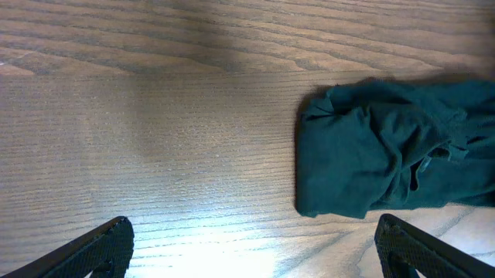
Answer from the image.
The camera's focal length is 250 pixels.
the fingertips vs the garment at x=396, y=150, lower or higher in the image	lower
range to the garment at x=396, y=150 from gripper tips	0.246 m
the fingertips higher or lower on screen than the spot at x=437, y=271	higher
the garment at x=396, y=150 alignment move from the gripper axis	0.164 m to the right; 0.061 m down
